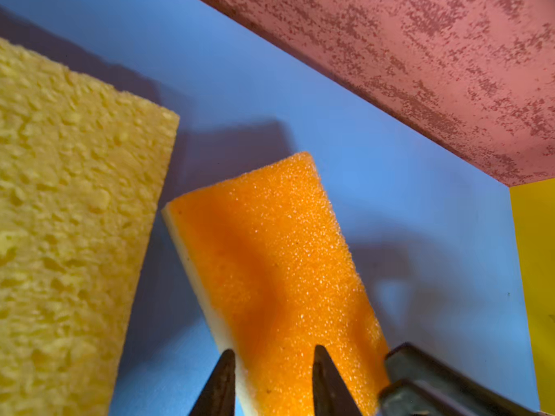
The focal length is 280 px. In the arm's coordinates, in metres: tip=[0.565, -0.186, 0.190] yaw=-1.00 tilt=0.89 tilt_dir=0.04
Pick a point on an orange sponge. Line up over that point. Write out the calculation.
Orange sponge: at (262, 248)
Spot straight below the gripper: (265, 356)
Error right in the picture ≈ -0.002 m
Error up in the picture ≈ 0.036 m
Picture right, in the arm's axes = (cos(yaw), sin(yaw)) = (cos(-1.00), sin(-1.00)) = (0.540, -0.841)
Picture up, in the arm's axes = (-sin(yaw), cos(yaw)) = (0.841, 0.540)
Move = error right × picture right + error up × picture up = -0.002 × (0.540, -0.841) + 0.036 × (0.841, 0.540) = (0.029, 0.021) m
Goal = tip + move = (0.565, -0.186) + (0.029, 0.021) = (0.594, -0.165) m
Distance to move = √(0.029² + 0.021²) = 0.036 m
Lined up to begin with (within 0.02 m)? 0.036 ≥ 0.02, so no
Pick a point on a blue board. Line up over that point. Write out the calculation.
Blue board: at (422, 211)
Spot straight below the gripper: (265, 356)
Error right in the picture ≈ 0.146 m
Error up in the picture ≈ 0.072 m
Picture right, in the arm's axes = (cos(yaw), sin(yaw)) = (cos(-1.00), sin(-1.00)) = (0.540, -0.841)
Picture up, in the arm's axes = (-sin(yaw), cos(yaw)) = (0.841, 0.540)
Move = error right × picture right + error up × picture up = 0.146 × (0.540, -0.841) + 0.072 × (0.841, 0.540) = (0.139, -0.084) m
Goal = tip + move = (0.565, -0.186) + (0.139, -0.084) = (0.704, -0.270) m
Distance to move = √(0.139² + (-0.084)²) = 0.162 m
Lined up to begin with (within 0.02 m)? 0.162 ≥ 0.02, so no
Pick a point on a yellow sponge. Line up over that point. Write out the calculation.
Yellow sponge: at (28, 157)
Spot straight below the gripper: (265, 356)
Error right in the picture ≈ -0.078 m
Error up in the picture ≈ 0.057 m
Picture right, in the arm's axes = (cos(yaw), sin(yaw)) = (cos(-1.00), sin(-1.00)) = (0.540, -0.841)
Picture up, in the arm's axes = (-sin(yaw), cos(yaw)) = (0.841, 0.540)
Move = error right × picture right + error up × picture up = -0.078 × (0.540, -0.841) + 0.057 × (0.841, 0.540) = (0.006, 0.096) m
Goal = tip + move = (0.565, -0.186) + (0.006, 0.096) = (0.571, -0.090) m
Distance to move = √(0.006² + 0.096²) = 0.096 m
Lined up to begin with (within 0.02 m)? 0.096 ≥ 0.02, so no
